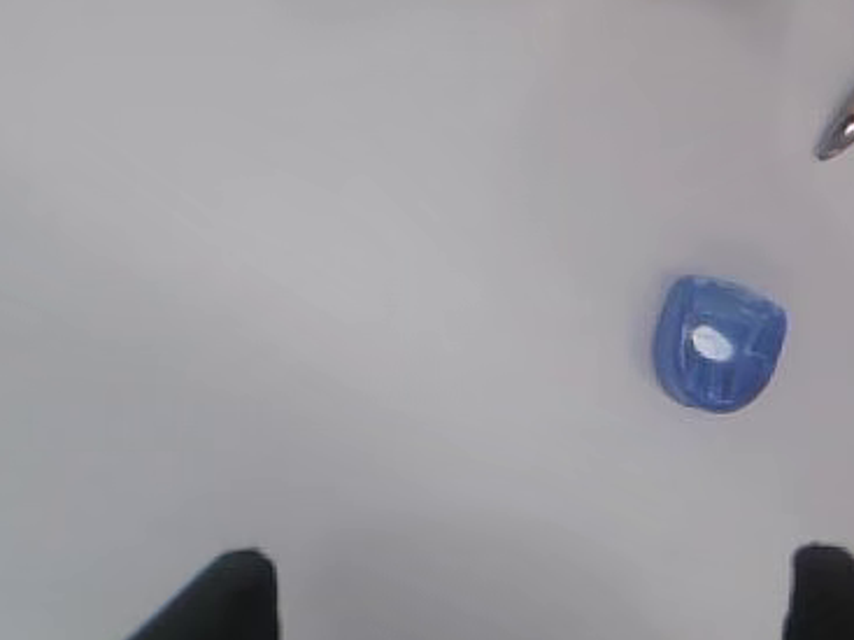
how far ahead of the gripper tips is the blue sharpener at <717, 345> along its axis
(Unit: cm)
It's 22.4cm.

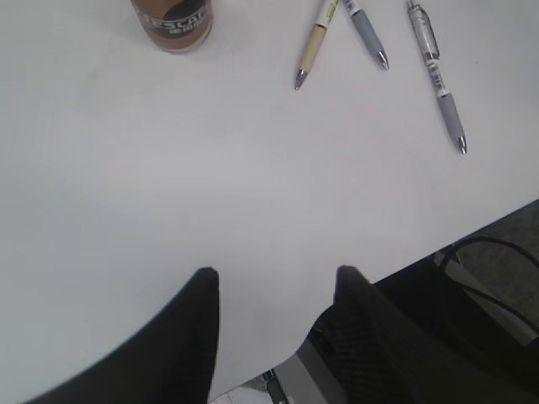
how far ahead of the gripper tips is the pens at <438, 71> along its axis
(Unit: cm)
It's 28.3cm.

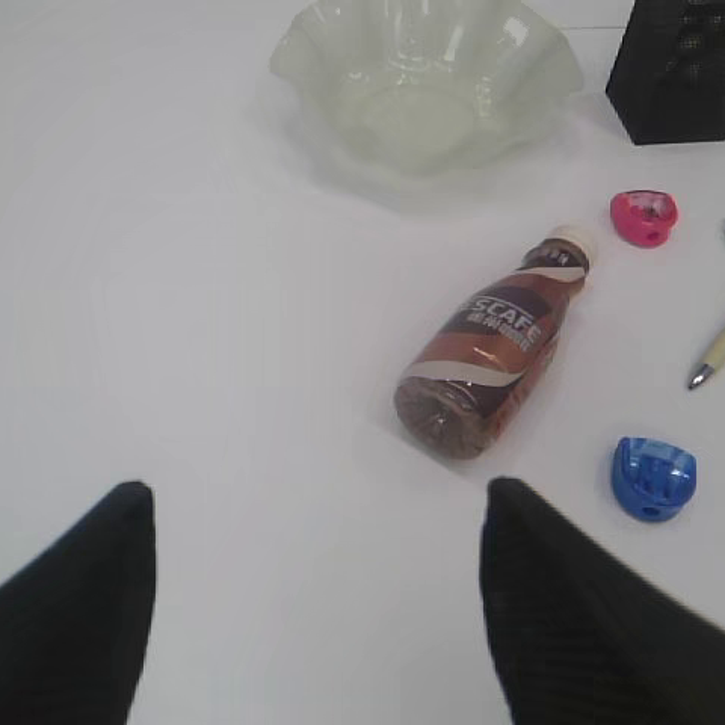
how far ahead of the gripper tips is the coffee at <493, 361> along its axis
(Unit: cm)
It's 23.8cm.

